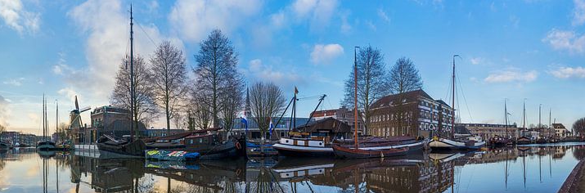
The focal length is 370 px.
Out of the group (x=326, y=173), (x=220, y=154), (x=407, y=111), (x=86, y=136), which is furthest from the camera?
(x=86, y=136)

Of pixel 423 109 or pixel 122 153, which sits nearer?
pixel 122 153

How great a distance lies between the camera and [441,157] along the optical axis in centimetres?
3538

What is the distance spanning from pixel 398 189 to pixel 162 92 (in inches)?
1062

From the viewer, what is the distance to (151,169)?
22.3 meters

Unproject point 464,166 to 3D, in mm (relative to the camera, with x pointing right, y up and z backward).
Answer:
(11328, -4614, -24546)

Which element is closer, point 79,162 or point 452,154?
point 79,162

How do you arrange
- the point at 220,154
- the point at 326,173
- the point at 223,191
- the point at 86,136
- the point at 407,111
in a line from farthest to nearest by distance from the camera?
the point at 86,136 → the point at 407,111 → the point at 220,154 → the point at 326,173 → the point at 223,191

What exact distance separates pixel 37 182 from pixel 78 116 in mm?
54161

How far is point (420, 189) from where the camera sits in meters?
14.0

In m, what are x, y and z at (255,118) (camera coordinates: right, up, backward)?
(-5.09, -3.00, -51.40)

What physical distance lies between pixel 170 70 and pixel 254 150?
10.9 meters

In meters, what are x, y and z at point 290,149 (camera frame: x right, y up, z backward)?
(-0.21, -4.59, -32.32)

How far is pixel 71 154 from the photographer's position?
4732 centimetres

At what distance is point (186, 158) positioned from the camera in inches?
1129

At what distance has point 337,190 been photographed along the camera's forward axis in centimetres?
1414

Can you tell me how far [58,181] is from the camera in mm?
17027

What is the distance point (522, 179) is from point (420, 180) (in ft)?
15.5

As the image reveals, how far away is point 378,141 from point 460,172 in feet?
52.5

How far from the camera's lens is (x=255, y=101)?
50.2 meters

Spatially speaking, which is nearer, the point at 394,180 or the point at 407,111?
the point at 394,180

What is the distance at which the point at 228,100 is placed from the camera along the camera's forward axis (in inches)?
1391

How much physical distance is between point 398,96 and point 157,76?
27287 millimetres
